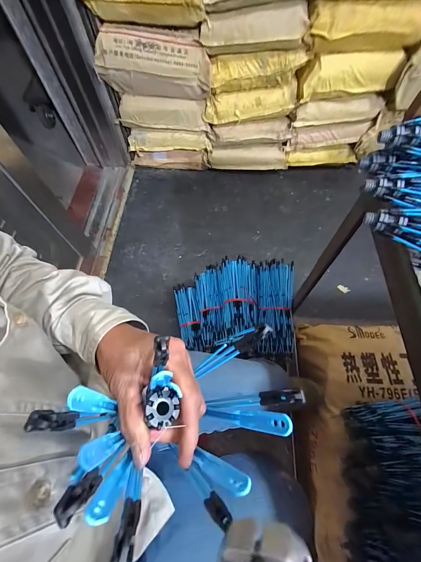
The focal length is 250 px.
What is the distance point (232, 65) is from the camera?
1.034 metres

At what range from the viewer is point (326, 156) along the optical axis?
1.312 metres

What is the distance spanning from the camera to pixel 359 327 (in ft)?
2.716

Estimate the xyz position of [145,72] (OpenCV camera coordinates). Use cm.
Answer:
(-26.8, -86.1, 104.0)

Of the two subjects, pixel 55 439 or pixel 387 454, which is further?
pixel 387 454

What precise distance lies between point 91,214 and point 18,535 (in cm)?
135.4

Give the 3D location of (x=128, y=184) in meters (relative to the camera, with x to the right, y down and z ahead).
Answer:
(-0.460, -0.539, 1.407)

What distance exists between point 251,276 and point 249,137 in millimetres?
809

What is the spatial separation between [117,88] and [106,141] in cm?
27.5

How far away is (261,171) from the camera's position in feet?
4.450

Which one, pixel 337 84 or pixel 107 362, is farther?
pixel 337 84

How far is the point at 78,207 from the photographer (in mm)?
1299

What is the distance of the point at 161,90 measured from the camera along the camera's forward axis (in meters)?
1.101

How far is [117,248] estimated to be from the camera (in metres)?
1.231

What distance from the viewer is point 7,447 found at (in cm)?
14.5

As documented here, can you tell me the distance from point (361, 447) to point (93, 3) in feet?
4.961

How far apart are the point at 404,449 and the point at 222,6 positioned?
4.673ft

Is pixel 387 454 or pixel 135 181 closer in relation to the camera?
pixel 387 454

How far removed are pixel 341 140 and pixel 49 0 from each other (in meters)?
1.257

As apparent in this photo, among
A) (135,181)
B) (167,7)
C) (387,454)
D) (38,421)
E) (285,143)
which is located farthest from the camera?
(135,181)

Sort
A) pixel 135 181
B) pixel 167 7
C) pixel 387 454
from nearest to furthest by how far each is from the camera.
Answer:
pixel 387 454, pixel 167 7, pixel 135 181

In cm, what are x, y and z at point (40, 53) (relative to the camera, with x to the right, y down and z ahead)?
(-65.9, -88.1, 97.7)

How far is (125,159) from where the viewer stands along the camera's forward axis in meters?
1.380
